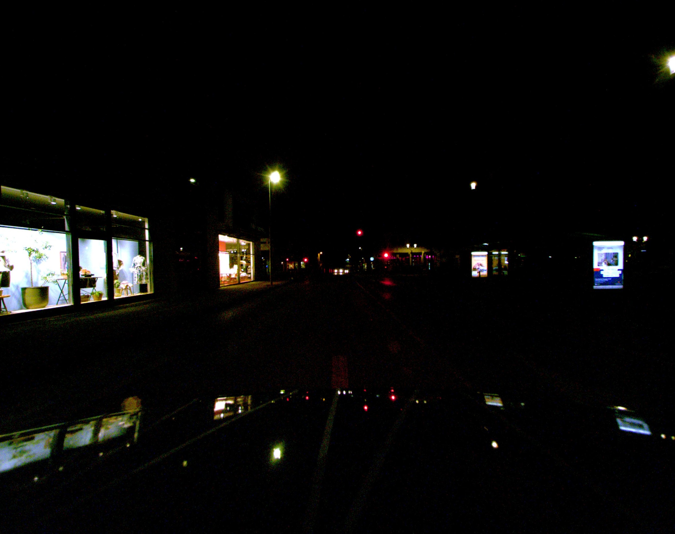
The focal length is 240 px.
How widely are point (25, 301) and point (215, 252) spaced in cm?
879

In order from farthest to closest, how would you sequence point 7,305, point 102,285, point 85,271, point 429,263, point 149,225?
point 429,263
point 149,225
point 102,285
point 85,271
point 7,305

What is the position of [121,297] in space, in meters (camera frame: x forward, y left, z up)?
(9.55, 8.77, -1.14)

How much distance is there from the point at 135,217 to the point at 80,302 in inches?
143

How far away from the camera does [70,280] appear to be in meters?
7.24

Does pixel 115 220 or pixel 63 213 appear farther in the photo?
pixel 115 220

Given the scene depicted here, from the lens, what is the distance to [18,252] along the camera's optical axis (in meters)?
6.70

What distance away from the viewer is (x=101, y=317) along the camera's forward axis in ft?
24.1

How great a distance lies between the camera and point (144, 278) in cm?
1002

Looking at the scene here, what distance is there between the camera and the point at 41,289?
23.7 ft

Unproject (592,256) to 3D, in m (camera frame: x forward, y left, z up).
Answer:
(9.31, -9.95, 0.51)

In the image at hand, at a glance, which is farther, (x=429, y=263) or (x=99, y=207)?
(x=429, y=263)

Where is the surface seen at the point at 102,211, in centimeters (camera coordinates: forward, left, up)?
(818, 815, 202)

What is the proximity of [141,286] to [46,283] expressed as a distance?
3053 millimetres

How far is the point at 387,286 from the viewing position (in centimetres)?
1672

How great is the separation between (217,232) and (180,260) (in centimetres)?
273

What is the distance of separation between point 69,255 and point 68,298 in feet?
5.69

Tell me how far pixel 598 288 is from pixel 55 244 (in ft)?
63.7

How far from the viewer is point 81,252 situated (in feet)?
27.1

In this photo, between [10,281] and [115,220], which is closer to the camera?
[10,281]

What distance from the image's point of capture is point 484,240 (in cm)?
3604

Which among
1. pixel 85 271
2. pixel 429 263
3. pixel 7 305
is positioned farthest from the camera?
pixel 429 263

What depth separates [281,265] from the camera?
176 ft
